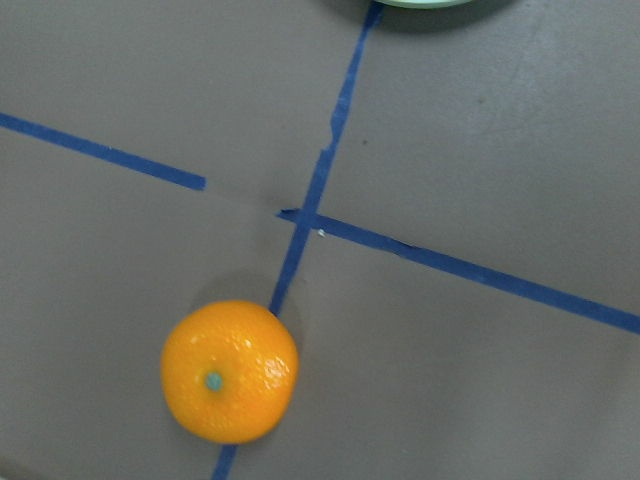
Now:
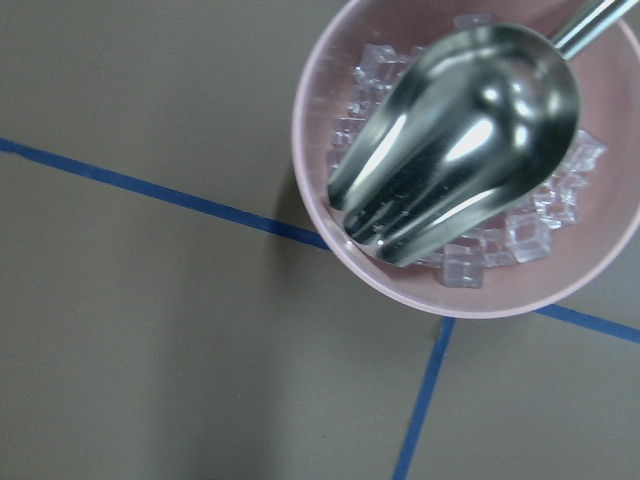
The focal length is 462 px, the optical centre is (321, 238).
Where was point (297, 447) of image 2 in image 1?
out of view
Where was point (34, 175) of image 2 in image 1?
[417, 278]
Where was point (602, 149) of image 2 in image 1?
out of view
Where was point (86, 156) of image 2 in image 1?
[484, 256]
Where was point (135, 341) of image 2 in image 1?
out of view
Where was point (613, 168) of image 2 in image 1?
out of view
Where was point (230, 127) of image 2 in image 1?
out of view
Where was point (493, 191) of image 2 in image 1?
out of view
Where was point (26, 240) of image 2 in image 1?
[405, 359]
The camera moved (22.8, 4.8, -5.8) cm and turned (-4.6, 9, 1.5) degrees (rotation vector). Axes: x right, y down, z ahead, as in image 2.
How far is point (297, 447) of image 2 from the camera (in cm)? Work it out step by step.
Match in image 1: out of view, so can't triangulate
Depth ≈ 34.6 cm
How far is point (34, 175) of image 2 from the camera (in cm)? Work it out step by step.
Match in image 1: (417, 278)
Lens distortion: small
Without the rotation = (417, 278) rotated by (4.6, -9, -1.5) degrees = (343, 239)
Disparity in x = 343 - 34 = 309 px
Pixels from centre = 343 - 321 = 22 px
Depth = (focal length * move right - pixels from centre * move ahead) / disparity = (462 * 22.8 - 22 * (-5.8)) / 309 = (10533.6 - (-127.6)) / 309 = 10661.2 / 309 = 34.5 cm
